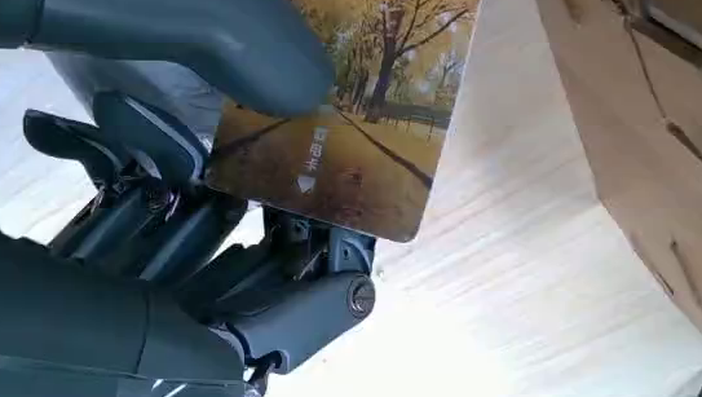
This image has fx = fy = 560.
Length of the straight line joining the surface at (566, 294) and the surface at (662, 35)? 7.6 inches.
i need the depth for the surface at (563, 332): 12.0 inches.
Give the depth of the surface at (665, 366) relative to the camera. 13.5 inches.
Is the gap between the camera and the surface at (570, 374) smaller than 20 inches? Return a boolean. True
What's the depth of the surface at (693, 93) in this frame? 4.3 inches.
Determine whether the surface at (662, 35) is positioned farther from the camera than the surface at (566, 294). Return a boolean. False
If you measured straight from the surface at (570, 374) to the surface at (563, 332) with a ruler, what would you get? 1.7 inches.
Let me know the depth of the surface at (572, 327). 11.9 inches.
